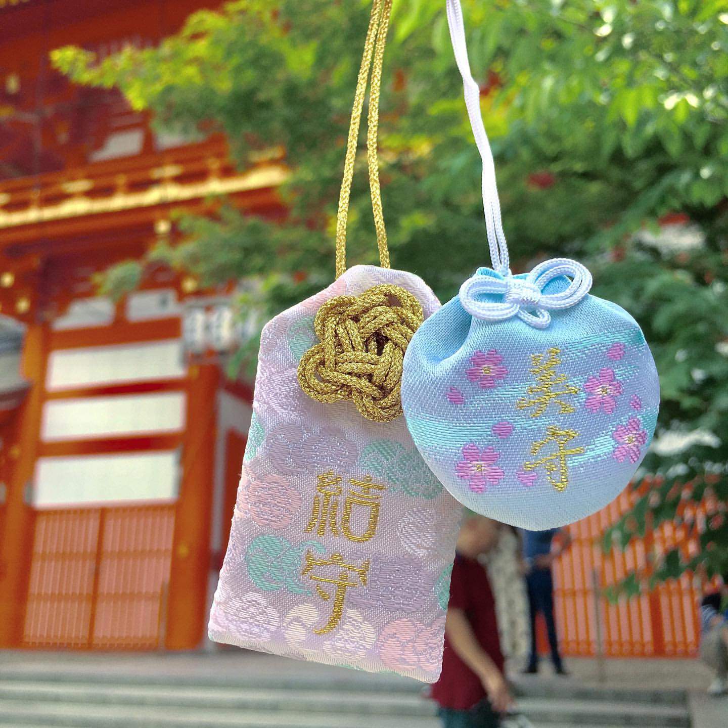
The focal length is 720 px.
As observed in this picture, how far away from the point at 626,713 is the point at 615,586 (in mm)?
1521

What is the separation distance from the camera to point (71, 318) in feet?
23.4

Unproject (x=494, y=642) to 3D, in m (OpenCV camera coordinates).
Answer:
(0.40, 0.85, 2.21)

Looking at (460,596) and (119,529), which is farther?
(119,529)

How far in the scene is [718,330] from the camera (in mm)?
2400

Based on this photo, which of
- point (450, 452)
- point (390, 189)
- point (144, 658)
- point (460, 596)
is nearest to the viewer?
point (450, 452)

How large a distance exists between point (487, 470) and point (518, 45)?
1463 millimetres

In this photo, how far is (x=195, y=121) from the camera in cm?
362

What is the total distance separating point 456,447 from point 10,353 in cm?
787

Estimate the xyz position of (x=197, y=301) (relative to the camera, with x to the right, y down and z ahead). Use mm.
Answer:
(-1380, -519, 6023)

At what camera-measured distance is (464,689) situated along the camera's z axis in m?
2.07

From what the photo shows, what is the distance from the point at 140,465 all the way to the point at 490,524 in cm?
508

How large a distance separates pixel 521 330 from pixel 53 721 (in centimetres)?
514

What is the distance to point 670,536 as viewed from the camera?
5492 mm

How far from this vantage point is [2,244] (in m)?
6.84

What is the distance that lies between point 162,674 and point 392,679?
1.69 m

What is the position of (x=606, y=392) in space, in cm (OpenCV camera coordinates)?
(15, 2, 45)

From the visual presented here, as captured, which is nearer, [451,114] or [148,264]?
[451,114]

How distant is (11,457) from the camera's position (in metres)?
6.94

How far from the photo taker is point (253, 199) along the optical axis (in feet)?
19.5

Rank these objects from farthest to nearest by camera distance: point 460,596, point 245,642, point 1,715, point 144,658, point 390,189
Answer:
point 144,658 → point 1,715 → point 390,189 → point 460,596 → point 245,642

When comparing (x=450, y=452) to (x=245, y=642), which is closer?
(x=450, y=452)

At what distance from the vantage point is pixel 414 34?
10.5 feet
